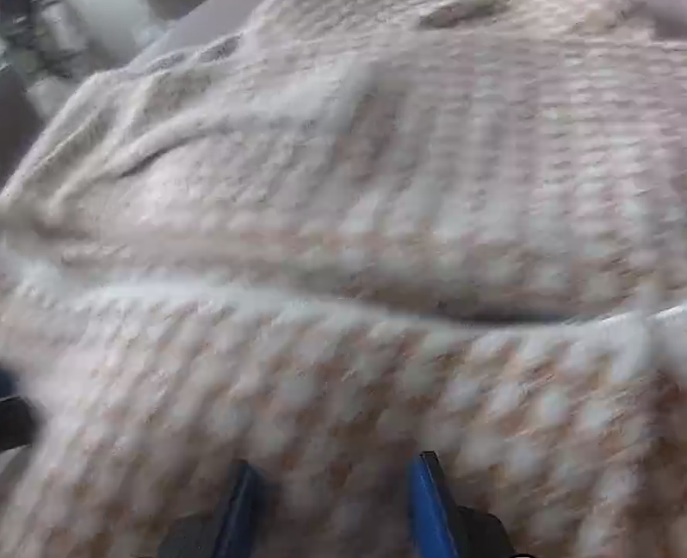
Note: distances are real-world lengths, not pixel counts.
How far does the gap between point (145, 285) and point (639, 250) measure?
150 millimetres

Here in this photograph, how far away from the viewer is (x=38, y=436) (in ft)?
0.471

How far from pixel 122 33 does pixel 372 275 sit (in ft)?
5.537

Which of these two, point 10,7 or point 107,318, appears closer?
point 107,318

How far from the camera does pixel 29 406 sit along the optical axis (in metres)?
0.151

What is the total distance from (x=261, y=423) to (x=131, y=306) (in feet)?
0.220

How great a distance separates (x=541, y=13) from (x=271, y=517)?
0.291 meters

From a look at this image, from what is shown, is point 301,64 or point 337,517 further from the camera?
point 301,64

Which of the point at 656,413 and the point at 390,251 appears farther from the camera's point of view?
the point at 390,251

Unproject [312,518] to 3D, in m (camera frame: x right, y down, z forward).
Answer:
(-0.007, 0.052, 0.107)

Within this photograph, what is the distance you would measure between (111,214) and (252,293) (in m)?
0.098

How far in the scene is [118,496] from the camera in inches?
4.69

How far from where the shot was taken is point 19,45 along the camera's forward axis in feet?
5.028

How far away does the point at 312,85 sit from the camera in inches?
8.31

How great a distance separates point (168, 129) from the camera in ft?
0.716

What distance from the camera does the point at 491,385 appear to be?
0.116 metres

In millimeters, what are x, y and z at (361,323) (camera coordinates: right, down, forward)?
(5, 11, 134)

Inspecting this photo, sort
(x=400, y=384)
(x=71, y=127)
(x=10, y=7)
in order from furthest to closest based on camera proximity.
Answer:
(x=10, y=7) → (x=71, y=127) → (x=400, y=384)

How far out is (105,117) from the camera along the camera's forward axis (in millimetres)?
278

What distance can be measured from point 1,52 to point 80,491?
154.7 cm

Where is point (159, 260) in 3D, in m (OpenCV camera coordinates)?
(-0.062, -0.007, 0.173)

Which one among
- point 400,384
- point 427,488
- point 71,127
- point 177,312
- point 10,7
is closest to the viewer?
point 427,488

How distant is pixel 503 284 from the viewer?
0.131 meters
